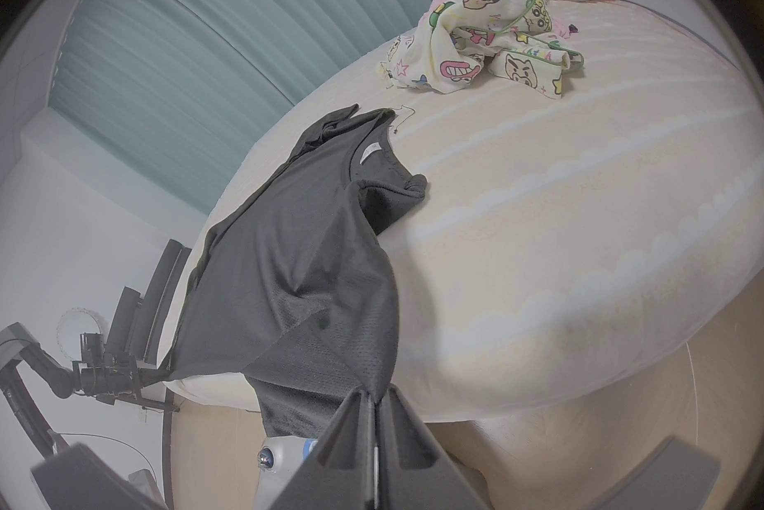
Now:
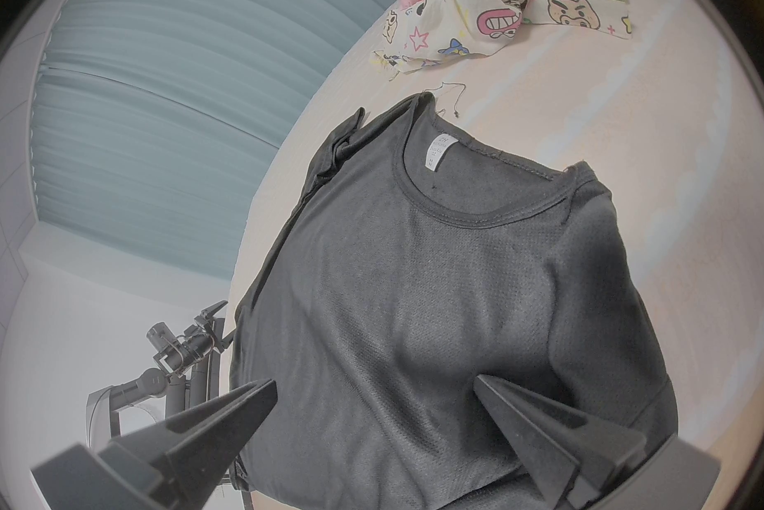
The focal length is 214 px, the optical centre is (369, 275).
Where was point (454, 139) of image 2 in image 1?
[380, 147]
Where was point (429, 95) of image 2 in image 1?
[392, 112]
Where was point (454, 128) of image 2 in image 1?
[387, 140]
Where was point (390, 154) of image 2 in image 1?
[350, 145]
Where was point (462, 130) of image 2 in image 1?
[389, 143]
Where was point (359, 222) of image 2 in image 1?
[313, 185]
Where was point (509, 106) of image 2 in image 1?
[423, 134]
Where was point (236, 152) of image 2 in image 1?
[253, 96]
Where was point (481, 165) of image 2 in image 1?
[383, 166]
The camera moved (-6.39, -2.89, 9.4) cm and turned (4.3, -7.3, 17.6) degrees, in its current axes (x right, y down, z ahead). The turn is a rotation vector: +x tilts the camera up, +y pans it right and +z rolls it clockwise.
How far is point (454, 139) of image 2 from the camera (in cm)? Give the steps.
Match in image 1: (380, 147)
Lens distortion: too large to triangulate
Depth ~ 13.9 cm
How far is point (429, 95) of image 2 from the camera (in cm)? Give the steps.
Match in image 1: (392, 112)
Lens distortion: too large to triangulate
Depth ~ 17.2 cm
